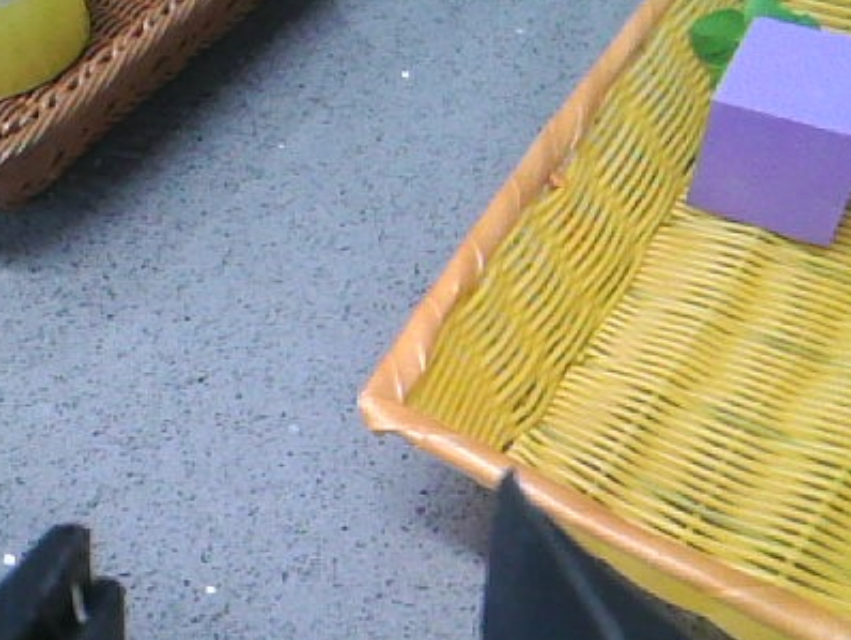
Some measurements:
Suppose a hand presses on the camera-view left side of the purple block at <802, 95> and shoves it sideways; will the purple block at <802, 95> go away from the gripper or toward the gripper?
away from the gripper
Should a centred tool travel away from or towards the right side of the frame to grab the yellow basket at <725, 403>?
towards
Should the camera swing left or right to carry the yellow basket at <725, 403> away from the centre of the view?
left
